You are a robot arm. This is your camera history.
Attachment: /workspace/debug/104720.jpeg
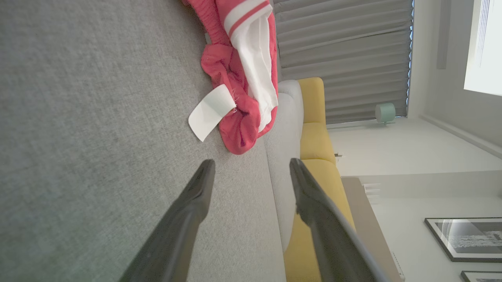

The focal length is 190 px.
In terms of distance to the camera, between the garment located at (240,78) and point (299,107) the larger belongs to point (299,107).
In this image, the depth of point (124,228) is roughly 110 mm.
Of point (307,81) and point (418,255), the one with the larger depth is point (307,81).
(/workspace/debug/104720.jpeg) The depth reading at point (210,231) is 182 mm.
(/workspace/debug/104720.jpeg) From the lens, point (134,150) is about 117 mm away.
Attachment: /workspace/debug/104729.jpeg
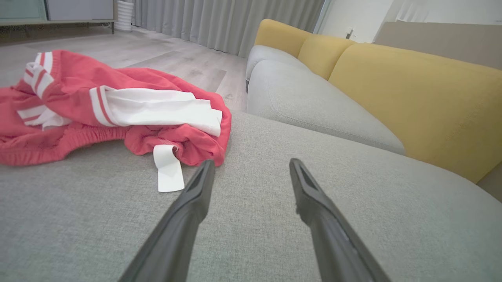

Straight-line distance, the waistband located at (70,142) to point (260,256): 219 mm.
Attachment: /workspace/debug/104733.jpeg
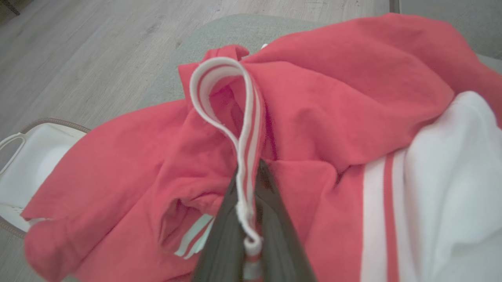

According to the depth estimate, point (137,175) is 121 mm from the camera.
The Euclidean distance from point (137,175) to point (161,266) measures 57 mm.
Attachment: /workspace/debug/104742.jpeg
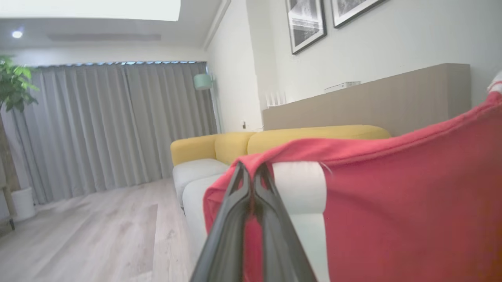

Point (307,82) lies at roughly 1739 mm from the camera.
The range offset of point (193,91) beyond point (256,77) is 1595 mm.
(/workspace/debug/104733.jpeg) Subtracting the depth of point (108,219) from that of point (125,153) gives 21 mm.
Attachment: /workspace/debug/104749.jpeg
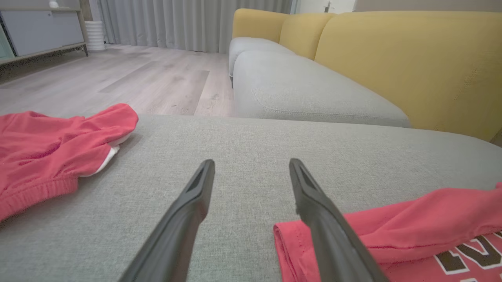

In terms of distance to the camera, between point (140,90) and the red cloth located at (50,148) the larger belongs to point (140,90).
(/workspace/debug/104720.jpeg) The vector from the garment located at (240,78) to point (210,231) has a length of 158 mm.
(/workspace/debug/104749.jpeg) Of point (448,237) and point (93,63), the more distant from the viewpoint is point (93,63).
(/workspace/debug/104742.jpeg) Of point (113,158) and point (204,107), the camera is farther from point (204,107).
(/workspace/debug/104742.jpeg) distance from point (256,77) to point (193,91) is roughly 1988 mm
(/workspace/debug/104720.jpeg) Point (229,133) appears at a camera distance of 211 mm.
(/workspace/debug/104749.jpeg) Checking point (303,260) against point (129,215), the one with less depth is point (303,260).
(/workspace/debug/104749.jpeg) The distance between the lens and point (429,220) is 169 mm.
